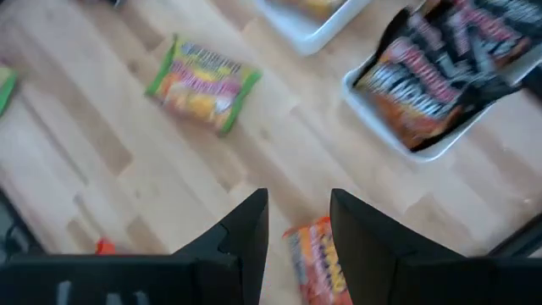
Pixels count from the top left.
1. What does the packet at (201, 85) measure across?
Something like 13.9 cm.
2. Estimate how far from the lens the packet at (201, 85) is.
Close to 39.6 cm.
